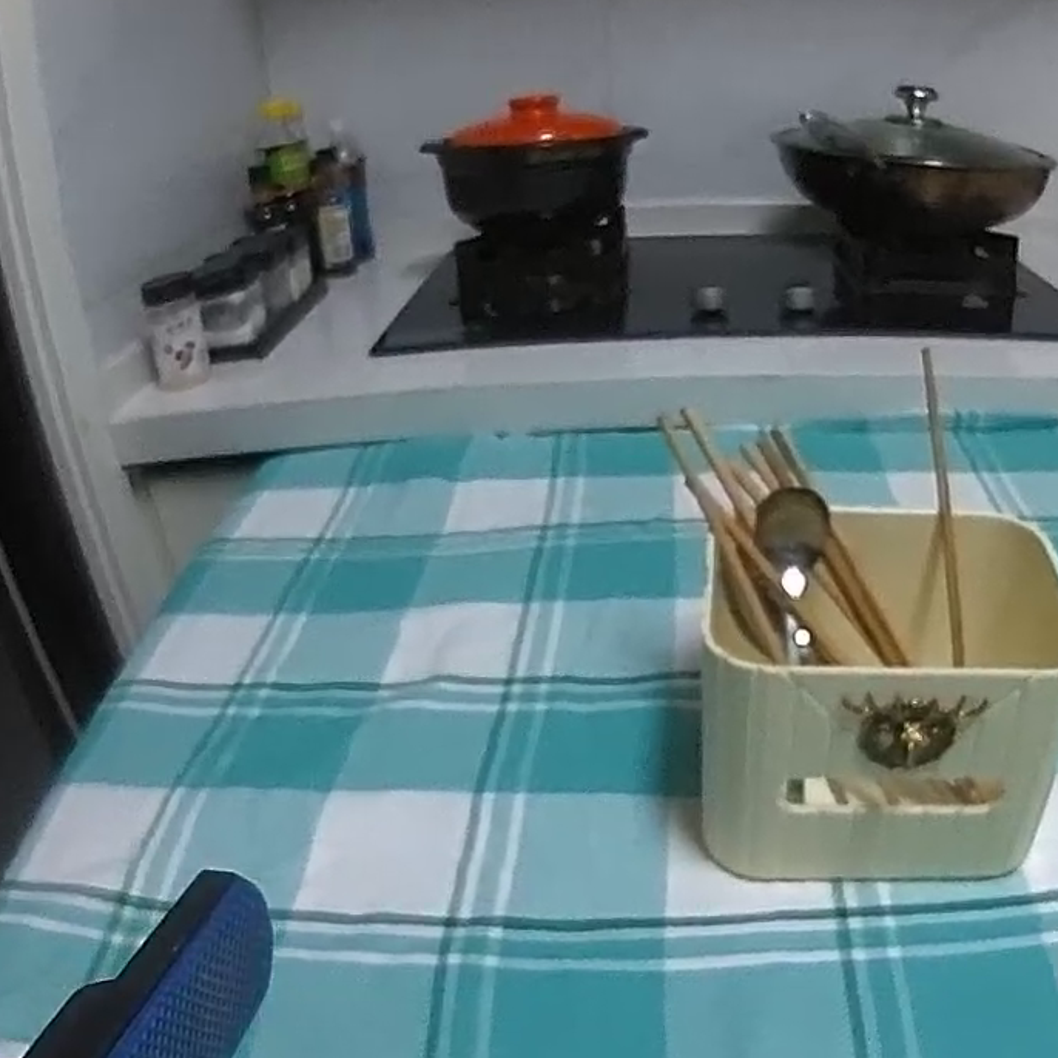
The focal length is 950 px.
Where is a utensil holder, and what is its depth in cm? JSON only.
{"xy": [828, 767], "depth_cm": 37.8}
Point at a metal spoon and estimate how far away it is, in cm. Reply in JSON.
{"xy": [795, 523], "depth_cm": 42.6}
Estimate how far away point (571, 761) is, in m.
0.490
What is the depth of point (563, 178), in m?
0.917
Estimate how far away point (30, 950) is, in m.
0.374
